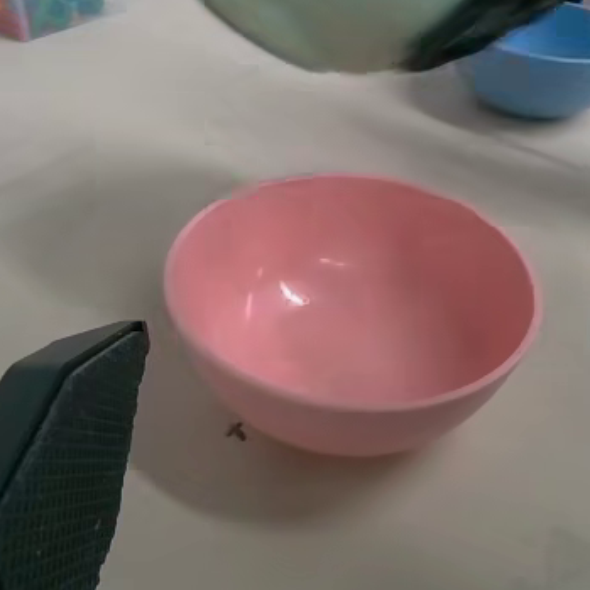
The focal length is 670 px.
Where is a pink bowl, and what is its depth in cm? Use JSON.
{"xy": [347, 308], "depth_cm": 30.7}
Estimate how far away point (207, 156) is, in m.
0.417
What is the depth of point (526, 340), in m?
0.215
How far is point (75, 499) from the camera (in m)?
0.073
